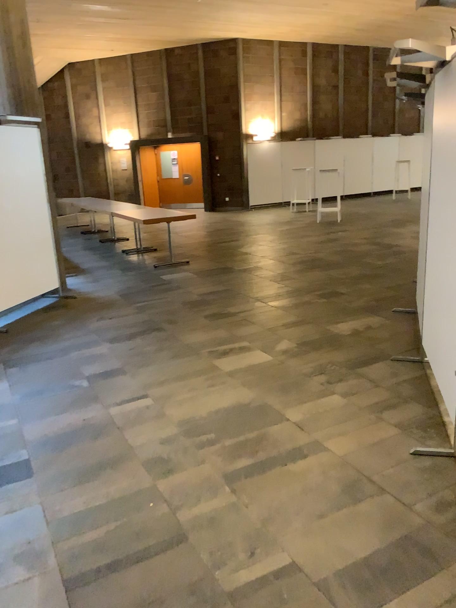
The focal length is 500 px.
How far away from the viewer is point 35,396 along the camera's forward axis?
3.44m

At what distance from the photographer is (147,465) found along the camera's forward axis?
2.60 metres

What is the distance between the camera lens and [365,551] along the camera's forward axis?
1973mm

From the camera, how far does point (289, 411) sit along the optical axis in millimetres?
3074

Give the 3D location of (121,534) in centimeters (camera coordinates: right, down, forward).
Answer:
(-45, 100, 212)

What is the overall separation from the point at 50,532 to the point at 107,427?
0.88 metres

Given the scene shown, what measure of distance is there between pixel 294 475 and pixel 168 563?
76 cm

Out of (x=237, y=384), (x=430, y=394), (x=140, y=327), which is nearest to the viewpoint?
(x=430, y=394)

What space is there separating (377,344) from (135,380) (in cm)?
191

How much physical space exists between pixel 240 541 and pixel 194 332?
261cm

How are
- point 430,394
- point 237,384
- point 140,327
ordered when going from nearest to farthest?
point 430,394 → point 237,384 → point 140,327

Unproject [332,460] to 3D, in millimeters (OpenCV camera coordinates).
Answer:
(534, 827, 2551)

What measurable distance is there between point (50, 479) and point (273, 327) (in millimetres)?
2497

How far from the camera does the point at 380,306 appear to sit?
16.0 ft

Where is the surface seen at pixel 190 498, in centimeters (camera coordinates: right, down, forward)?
(-17, 93, 233)

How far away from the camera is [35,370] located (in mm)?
3881

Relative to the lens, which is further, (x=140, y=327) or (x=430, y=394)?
(x=140, y=327)

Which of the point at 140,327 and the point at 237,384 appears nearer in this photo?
the point at 237,384

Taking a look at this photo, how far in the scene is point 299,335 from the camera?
4340mm

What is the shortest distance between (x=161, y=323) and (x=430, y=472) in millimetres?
2978

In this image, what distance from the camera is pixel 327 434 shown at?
2.79 m

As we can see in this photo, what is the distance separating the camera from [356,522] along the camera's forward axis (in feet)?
6.97
